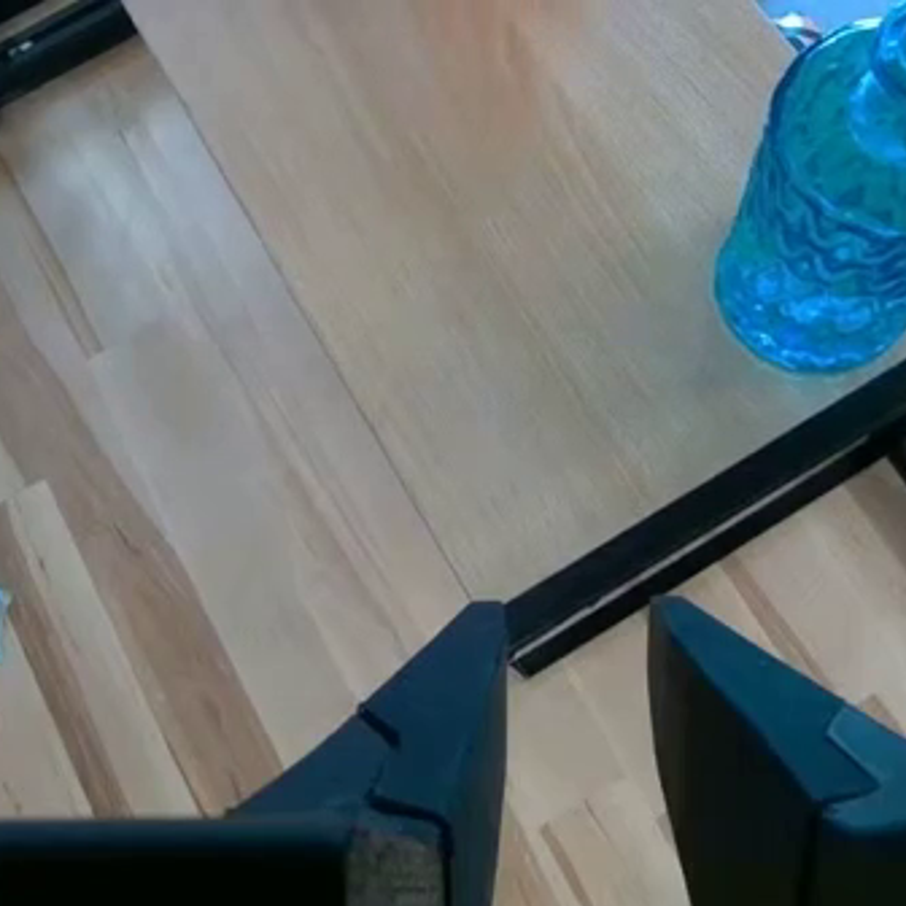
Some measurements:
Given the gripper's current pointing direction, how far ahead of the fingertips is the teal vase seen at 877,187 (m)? 0.112
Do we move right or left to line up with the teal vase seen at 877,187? right
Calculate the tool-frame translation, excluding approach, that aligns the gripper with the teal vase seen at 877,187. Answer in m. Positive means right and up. (0.076, 0.050)
